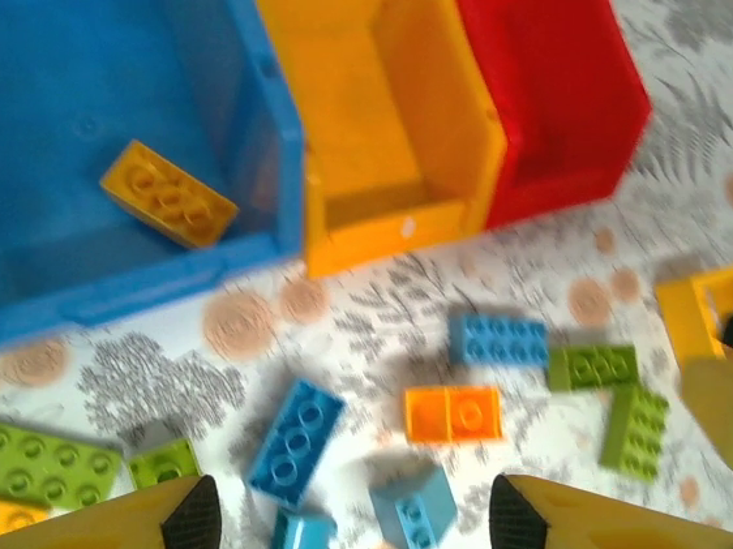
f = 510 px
Suppose an object were set at the exact midpoint of the orange-yellow lego at column 153, row 189 and the small blue brick at column 290, row 455. Would it show up right of the orange-yellow lego at column 153, row 189 in the image?
A: no
B: yes
B
On the horizontal interval spanning the centers of the small blue brick at column 290, row 455 and the orange-yellow lego at column 153, row 189, which end, right or left, is the orange-yellow lego at column 153, row 189 at?
A: left
B: right
A
